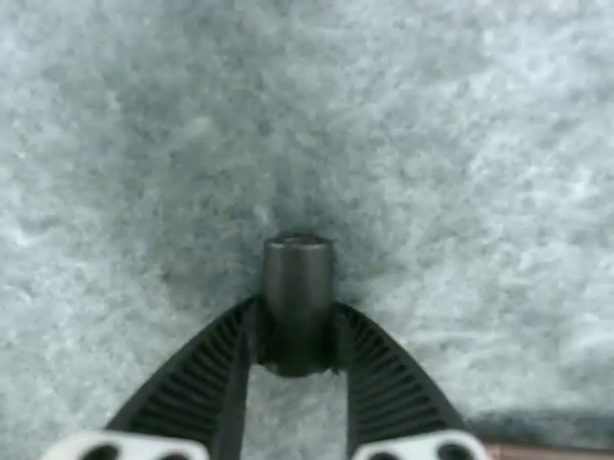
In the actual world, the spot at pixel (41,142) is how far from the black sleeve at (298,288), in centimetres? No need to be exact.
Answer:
8 cm
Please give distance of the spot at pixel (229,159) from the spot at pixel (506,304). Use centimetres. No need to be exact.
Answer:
8 cm
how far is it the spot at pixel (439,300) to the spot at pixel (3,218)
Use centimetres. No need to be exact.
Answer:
12 cm
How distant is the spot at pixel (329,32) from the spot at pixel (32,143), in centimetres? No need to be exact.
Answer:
9 cm
